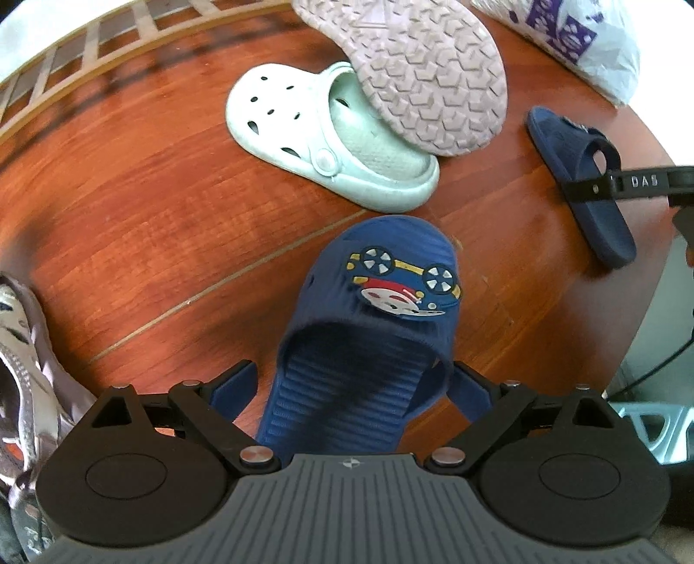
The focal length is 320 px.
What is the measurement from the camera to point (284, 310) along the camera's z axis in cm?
18.6

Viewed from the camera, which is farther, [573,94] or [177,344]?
[573,94]

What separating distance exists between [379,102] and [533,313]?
0.596 feet

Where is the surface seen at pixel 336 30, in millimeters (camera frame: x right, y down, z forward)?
(-12, -168, 165)

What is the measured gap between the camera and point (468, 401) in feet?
0.347

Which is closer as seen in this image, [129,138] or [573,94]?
[129,138]

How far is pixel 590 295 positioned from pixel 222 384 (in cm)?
28.5

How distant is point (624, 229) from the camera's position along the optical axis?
24.2cm

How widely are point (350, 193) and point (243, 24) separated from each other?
0.329 meters

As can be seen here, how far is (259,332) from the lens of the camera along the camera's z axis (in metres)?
0.179

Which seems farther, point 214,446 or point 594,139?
point 594,139

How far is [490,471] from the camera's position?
5.4 centimetres

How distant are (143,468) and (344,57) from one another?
376 millimetres

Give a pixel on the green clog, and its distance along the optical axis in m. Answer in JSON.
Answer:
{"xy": [329, 139], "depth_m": 0.179}

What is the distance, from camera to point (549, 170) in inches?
10.99

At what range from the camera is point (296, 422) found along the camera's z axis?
132 millimetres

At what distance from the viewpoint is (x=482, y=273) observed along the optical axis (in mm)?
218

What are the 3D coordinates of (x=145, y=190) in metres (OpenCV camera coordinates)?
(-0.156, -0.072, 0.199)
